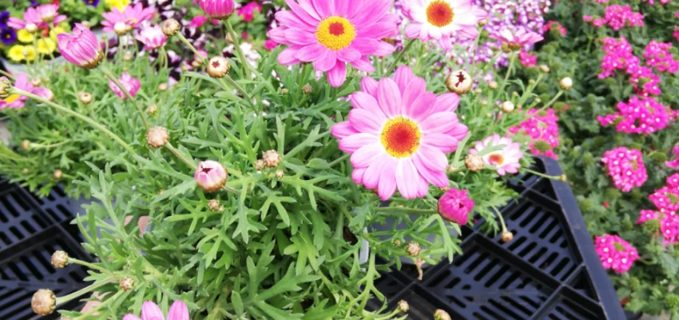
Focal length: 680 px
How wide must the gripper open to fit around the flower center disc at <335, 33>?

1.8 centimetres.

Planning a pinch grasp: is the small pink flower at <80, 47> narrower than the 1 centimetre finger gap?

No.

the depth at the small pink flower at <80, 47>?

30.9 centimetres.

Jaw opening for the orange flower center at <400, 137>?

1.8 centimetres.

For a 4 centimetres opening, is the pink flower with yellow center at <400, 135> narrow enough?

No.

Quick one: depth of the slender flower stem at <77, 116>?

29.4 centimetres.

